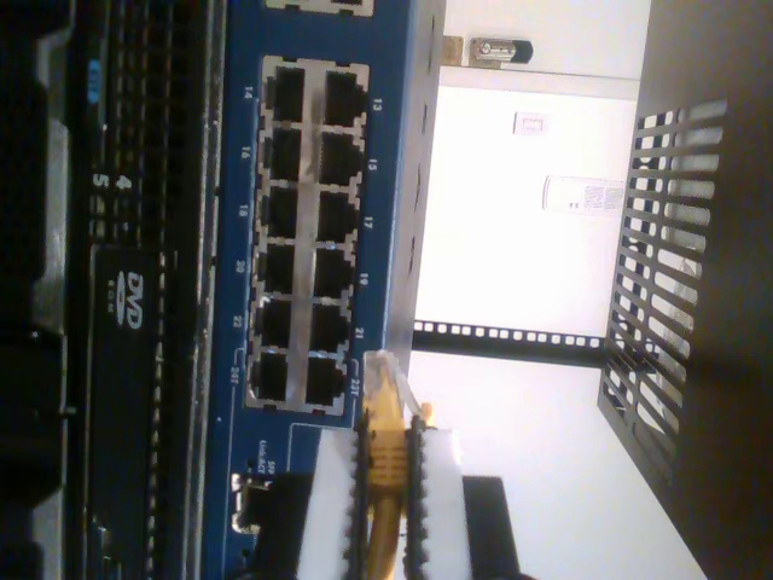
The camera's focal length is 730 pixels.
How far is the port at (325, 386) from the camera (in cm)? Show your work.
True size: about 1.2 cm
Opposite edges: (324, 405), (327, 359)
Size in pixels = sqrt((327 - 324)^2 + (405 - 359)^2) = 46 px
Distance = focal length * true size / size in pixels = 730 * 1.2 / 46 = 19.0 cm
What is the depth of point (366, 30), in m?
0.17
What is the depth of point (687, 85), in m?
0.44
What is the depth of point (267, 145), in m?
0.17
